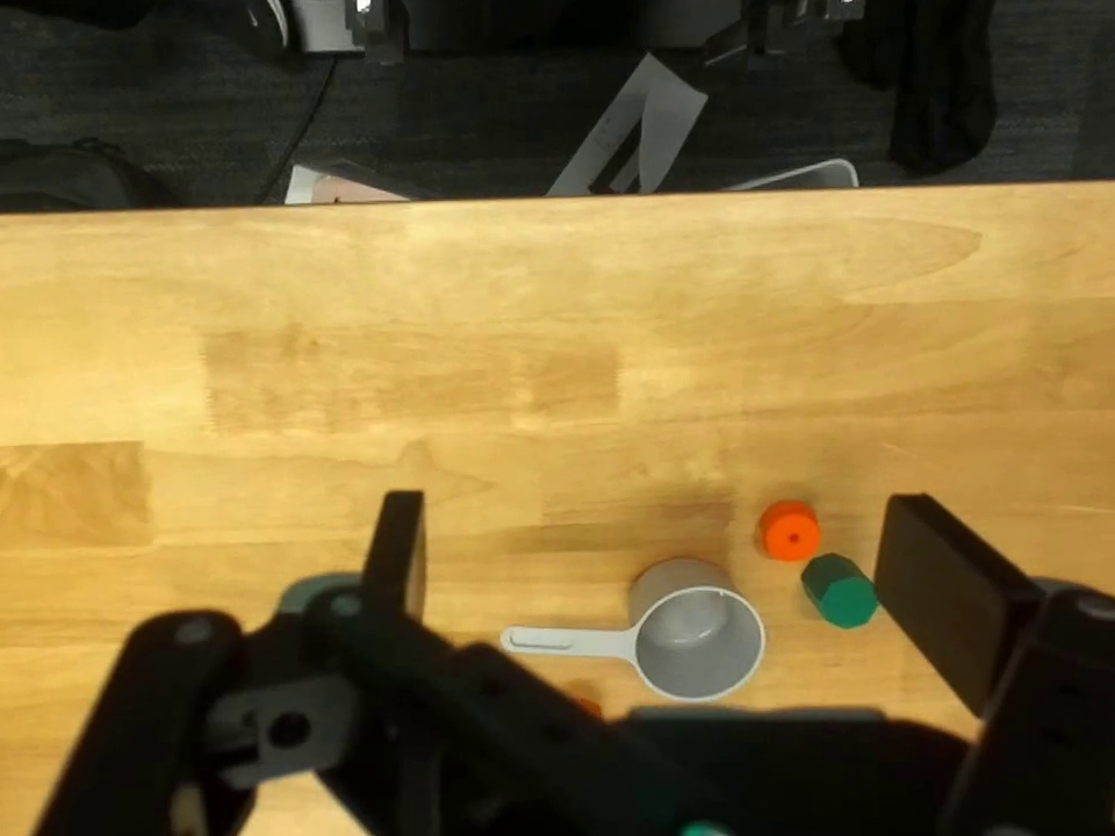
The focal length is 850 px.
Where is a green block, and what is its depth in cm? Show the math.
Location: (836, 584)
Edge pixels: (817, 607), (862, 573)
Apparent span = sqrt((862 - 817)^2 + (607 - 573)^2) = 56 px
Physical span: about 3.7 cm
Distance = focal length * physical span / apparent span = 850 * 3.7 / 56 = 56.2 cm
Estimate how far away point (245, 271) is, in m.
0.533
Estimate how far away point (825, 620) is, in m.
0.614
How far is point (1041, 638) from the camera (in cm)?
10.5
